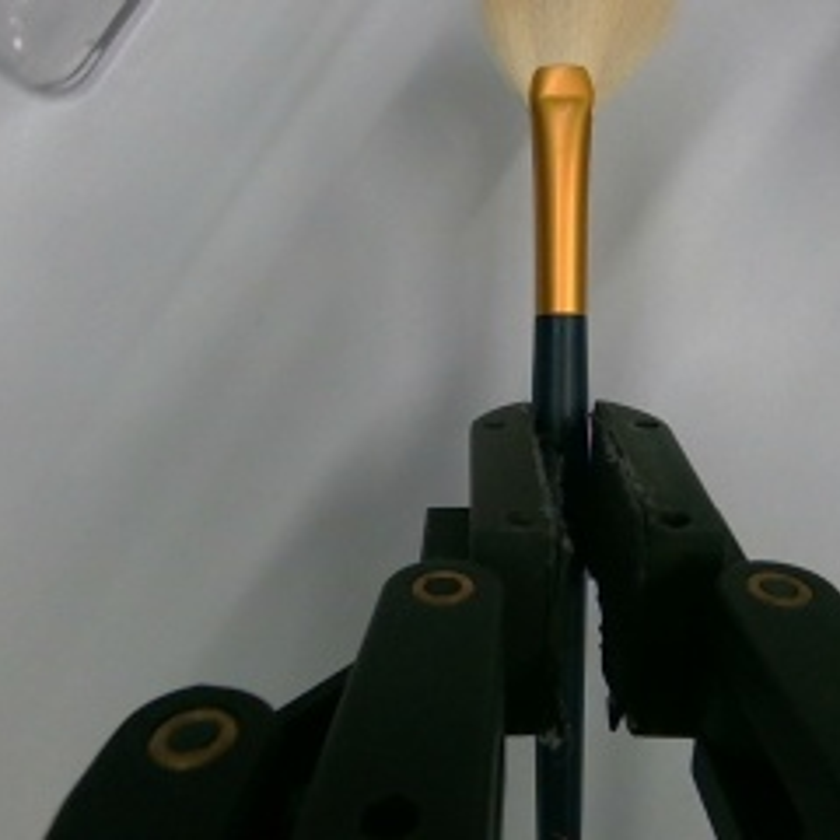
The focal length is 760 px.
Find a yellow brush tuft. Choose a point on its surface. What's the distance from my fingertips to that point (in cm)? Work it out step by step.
Where the fingertips would meet: pixel (561, 470), depth: about 11.4 cm
Yellow brush tuft: pixel (593, 43), depth: about 9.4 cm
Ahead = object depth - fingertip depth = 9.4 - 11.4 = -2.0 cm
Right of the fingertips: about 0.2 cm
Down from the fingertips: about -5.4 cm
Distance = sqrt(ahead^2 + right^2 + down^2) = sqrt((-2.0)^2 + 0.2^2 + (-5.4)^2) = 5.8 cm
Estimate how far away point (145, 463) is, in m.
0.136
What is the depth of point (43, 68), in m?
0.139
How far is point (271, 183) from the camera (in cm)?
13.9
